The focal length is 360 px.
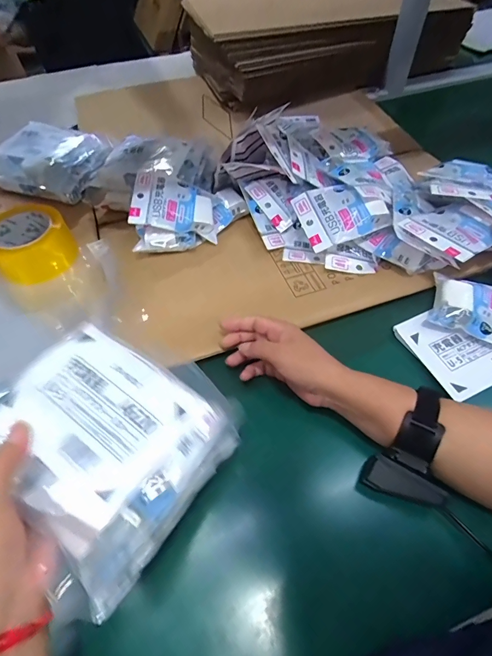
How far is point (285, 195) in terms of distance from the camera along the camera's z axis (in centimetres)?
56.3

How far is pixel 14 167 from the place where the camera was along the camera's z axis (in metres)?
0.600

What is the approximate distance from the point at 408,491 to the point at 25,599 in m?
0.309

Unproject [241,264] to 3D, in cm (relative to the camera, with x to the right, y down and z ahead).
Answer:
(-0.7, -9.3, 52.3)

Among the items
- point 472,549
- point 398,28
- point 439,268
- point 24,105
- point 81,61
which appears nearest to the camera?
point 472,549

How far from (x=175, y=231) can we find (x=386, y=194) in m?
0.310

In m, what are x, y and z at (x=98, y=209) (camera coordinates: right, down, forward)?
(-0.250, -0.201, 0.609)

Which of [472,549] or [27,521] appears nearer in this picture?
[27,521]

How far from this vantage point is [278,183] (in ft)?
1.850

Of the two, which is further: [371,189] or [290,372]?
[371,189]

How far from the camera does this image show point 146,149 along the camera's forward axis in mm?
612

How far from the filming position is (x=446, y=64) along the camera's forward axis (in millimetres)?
1012

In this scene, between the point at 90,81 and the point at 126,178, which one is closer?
the point at 126,178

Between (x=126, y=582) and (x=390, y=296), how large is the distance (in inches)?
17.00

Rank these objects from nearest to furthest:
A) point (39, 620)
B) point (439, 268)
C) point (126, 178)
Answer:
point (39, 620)
point (439, 268)
point (126, 178)

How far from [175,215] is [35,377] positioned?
1.008 feet

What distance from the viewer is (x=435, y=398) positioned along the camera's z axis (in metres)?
0.345

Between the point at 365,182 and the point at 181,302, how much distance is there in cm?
31.3

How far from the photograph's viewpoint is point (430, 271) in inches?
19.29

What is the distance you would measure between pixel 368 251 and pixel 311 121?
16.67 inches

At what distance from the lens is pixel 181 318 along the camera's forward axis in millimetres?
488

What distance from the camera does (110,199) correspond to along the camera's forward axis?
0.591 m

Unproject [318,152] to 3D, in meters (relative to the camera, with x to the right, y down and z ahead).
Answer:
(0.134, -0.323, 0.655)
